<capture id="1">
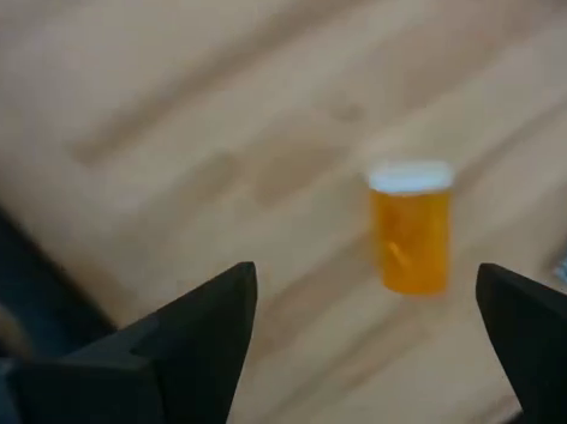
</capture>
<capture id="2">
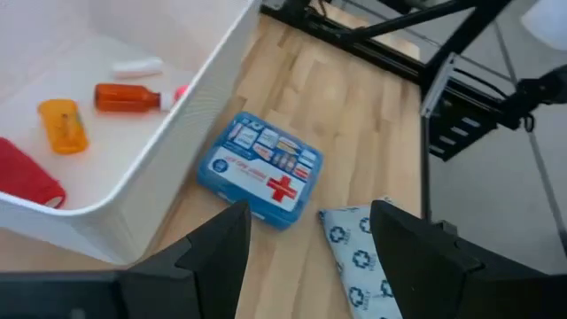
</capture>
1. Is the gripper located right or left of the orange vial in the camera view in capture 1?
Left
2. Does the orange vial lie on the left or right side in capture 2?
Left
